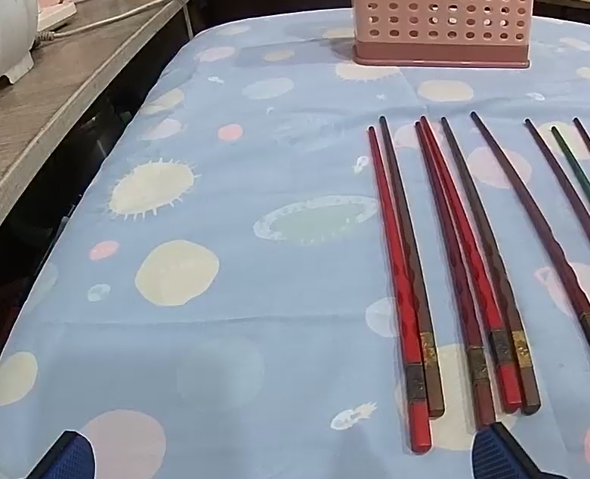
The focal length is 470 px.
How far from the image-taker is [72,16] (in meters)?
0.526

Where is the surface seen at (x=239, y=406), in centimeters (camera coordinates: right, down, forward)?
(-2.3, 7.1, 18.8)

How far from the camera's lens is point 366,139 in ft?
1.080

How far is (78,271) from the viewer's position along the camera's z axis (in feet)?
0.855

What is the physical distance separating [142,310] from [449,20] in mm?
379

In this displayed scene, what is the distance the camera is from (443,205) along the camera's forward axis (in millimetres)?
266

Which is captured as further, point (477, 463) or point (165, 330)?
point (165, 330)

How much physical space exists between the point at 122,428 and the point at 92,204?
0.182m

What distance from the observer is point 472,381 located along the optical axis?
18.3cm

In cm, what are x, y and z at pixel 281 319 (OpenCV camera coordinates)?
(-0.6, 3.8, 22.1)

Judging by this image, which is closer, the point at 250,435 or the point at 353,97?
the point at 250,435

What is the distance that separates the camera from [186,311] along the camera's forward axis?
230 mm

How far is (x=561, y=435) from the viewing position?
15.9 cm

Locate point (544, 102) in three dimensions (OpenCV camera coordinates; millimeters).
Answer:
(219, -126, 356)

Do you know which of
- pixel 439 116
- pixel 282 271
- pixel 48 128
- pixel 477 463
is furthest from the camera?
pixel 439 116

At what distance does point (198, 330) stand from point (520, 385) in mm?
153

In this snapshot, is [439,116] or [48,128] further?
[439,116]

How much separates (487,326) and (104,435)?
0.183 meters

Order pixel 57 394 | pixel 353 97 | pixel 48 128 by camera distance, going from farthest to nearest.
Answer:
pixel 353 97, pixel 48 128, pixel 57 394

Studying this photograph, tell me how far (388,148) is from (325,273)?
0.399 feet

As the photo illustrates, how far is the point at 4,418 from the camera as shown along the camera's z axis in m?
0.189

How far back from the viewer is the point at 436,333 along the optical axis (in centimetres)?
20.6

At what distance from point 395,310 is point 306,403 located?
64mm
